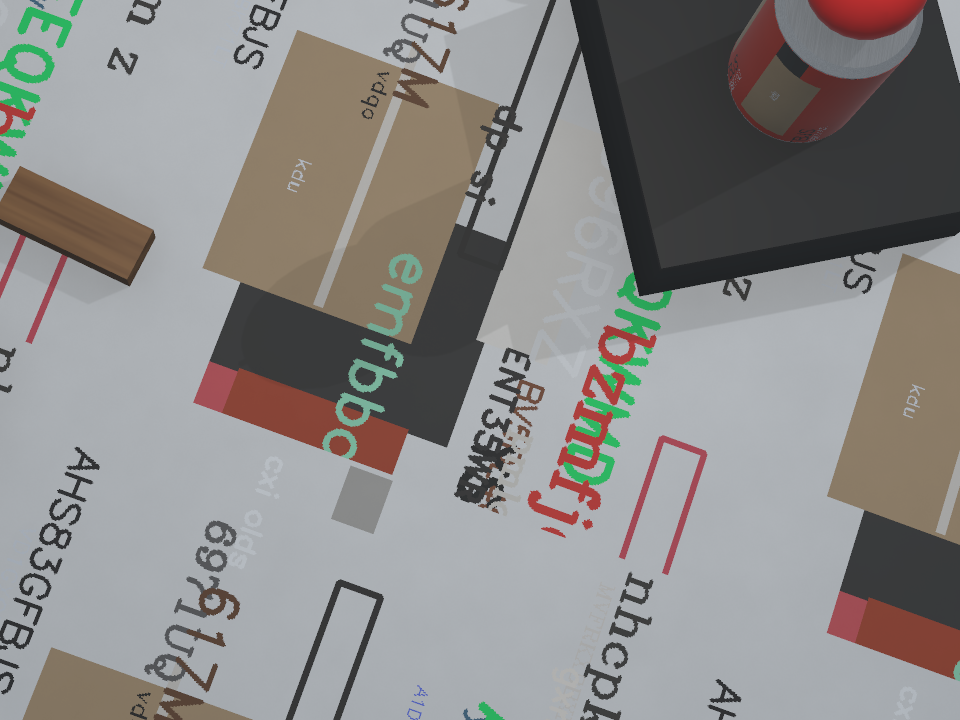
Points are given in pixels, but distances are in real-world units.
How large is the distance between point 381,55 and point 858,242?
287mm

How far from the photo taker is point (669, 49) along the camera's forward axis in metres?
1.01

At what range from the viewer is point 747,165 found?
39.38 inches

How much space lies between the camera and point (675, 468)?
40.51 inches

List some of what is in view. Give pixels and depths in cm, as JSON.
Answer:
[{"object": "block", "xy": [75, 226], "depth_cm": 100.6}]

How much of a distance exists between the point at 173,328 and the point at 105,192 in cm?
8.5

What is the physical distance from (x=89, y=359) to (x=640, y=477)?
1.007 feet

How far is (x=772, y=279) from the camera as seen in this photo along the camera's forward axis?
3.461 ft

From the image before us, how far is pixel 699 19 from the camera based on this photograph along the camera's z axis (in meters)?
1.01

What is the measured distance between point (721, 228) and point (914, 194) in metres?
0.11

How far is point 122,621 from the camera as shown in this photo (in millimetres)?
985

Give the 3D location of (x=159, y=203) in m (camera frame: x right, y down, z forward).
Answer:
(-0.177, -0.086, 1.030)

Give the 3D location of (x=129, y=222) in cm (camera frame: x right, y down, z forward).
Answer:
(-19.0, -7.4, 100.9)

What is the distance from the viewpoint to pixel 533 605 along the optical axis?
100.7 centimetres

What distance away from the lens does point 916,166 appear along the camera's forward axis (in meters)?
1.01

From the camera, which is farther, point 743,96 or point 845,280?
point 845,280
